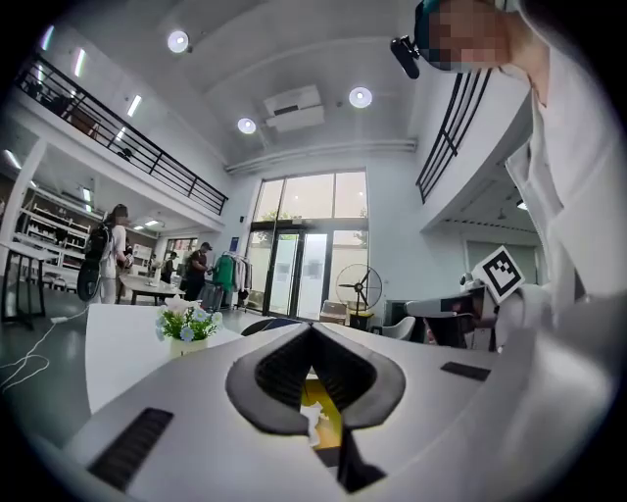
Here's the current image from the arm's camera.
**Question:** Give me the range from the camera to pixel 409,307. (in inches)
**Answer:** 8.2 inches

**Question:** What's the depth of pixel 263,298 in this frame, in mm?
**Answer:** 3879 millimetres

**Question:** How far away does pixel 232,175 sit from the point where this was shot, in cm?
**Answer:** 497.4 centimetres

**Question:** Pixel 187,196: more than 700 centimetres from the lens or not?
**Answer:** No

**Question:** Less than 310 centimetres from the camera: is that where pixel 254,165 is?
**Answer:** No

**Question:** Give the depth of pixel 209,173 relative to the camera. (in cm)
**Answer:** 403.5 centimetres

